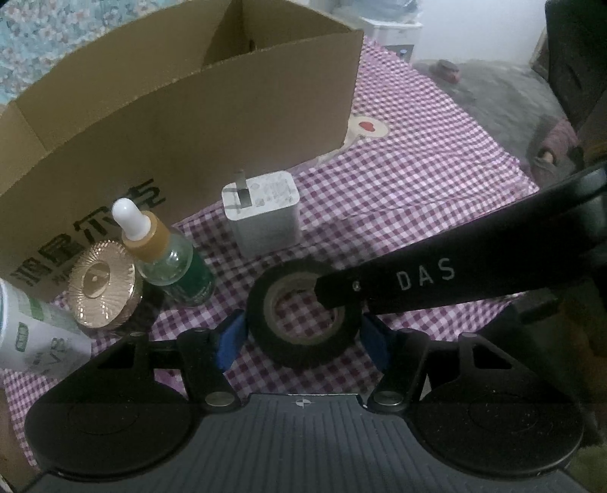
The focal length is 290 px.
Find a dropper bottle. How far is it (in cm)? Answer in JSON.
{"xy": [166, 258], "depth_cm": 12.0}
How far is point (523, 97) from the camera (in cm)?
120.4
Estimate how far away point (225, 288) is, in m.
0.17
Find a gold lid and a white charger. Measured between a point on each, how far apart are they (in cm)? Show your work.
Gold lid: pixel (102, 288), depth: about 13.0 cm
White charger: pixel (263, 216), depth: about 14.7 cm
Difference across the image: about 10.0 cm
Depth difference = 14.7 - 13.0 = 1.7 cm
Total distance = sqrt(difference across the image^2 + depth difference^2) = sqrt(10.0^2 + 1.7^2) = 10.1 cm
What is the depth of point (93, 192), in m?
0.13
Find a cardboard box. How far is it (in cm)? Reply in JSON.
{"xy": [189, 132], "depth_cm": 13.9}
